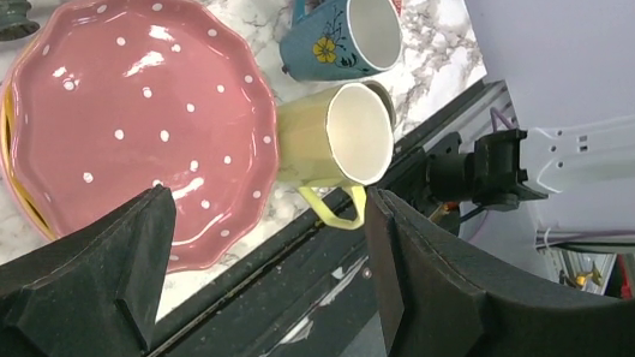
Which way should I slide the picture under the crop box to centre the pink dotted plate located at (137, 93), left or right?
right
Would turning the camera to the right make the pink dotted plate located at (137, 93) drift toward the edge of the frame?
yes
